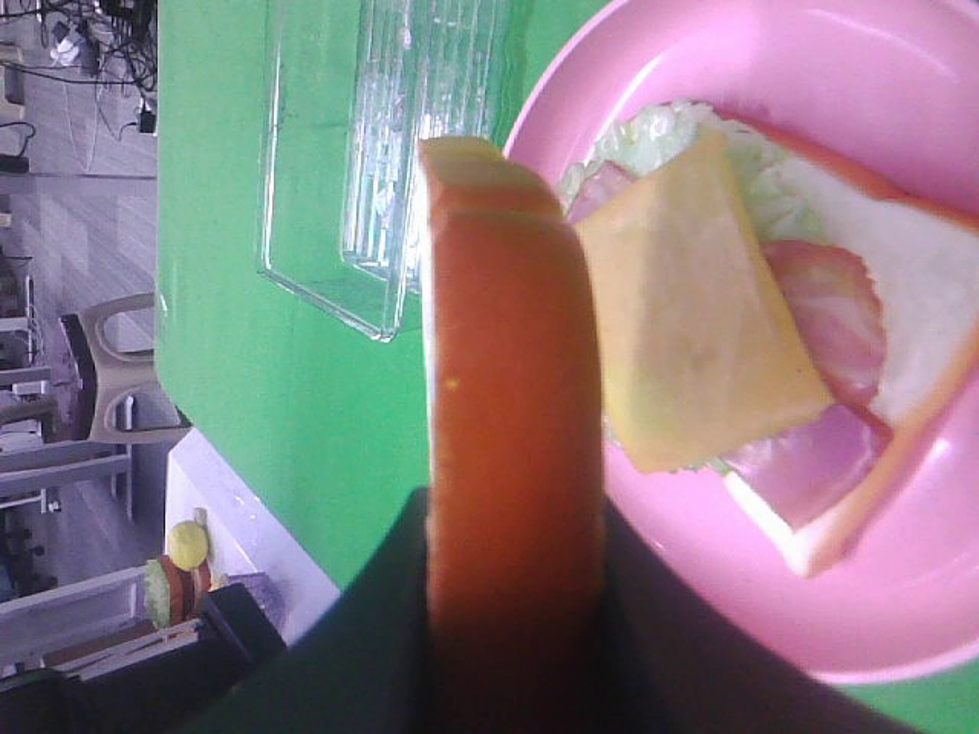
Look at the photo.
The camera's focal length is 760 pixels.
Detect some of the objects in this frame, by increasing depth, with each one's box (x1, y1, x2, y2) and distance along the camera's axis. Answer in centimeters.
sandwich: [558, 102, 979, 576]; 20.6 cm
pink bowl: [508, 0, 979, 684]; 21.1 cm
clear plastic container: [259, 0, 511, 341]; 42.3 cm
yellow lemon: [168, 521, 210, 570]; 132.4 cm
brown chair: [61, 294, 191, 443]; 218.6 cm

